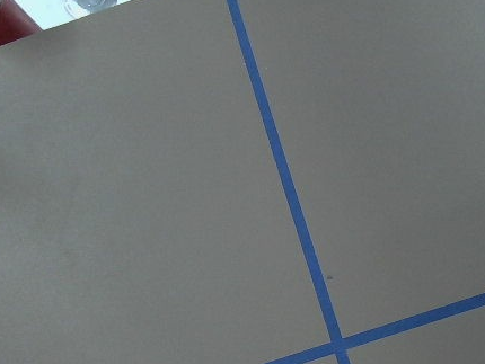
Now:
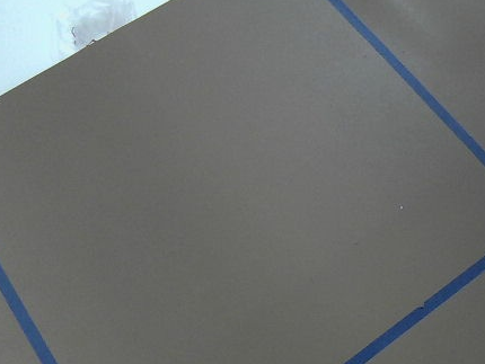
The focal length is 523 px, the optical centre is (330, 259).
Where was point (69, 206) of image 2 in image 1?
[334, 60]
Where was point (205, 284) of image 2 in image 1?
[439, 163]
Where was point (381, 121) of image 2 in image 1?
out of view
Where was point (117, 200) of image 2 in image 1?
[378, 66]
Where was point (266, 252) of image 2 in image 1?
out of view
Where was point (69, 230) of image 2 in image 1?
[330, 82]
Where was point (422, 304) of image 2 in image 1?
out of view
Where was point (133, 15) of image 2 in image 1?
out of view
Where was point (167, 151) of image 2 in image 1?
[434, 32]
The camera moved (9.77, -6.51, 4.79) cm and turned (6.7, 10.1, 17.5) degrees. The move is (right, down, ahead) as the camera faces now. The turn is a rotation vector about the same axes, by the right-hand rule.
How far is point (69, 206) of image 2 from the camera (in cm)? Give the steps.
Match in image 1: (334, 60)
Lens distortion: small
Without the rotation = (334, 60) rotated by (-6.7, -10.1, -17.5) degrees = (193, 144)
Parallax in x = 193 - 69 = 124 px
Pixels from centre = 193 - 330 = -137 px
Depth = (focal length × move right - pixels from centre × move ahead) / parallax = (523 × 9.77 - (-137) × 4.79) / 124 = (5109.71 - (-656.23)) / 124 = 5765.94 / 124 = 46.5 cm
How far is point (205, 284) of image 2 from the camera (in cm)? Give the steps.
Match in image 1: (439, 163)
Lens distortion: small
Without the rotation = (439, 163) rotated by (-6.7, -10.1, -17.5) degrees = (322, 212)
Parallax in x = 322 - 205 = 117 px
Pixels from centre = 322 - 330 = -8 px
Depth = (focal length × move right - pixels from centre × move ahead) / parallax = (523 × 9.77 - (-8) × 4.79) / 117 = (5109.71 - (-38.32)) / 117 = 5148.03 / 117 = 44.0 cm
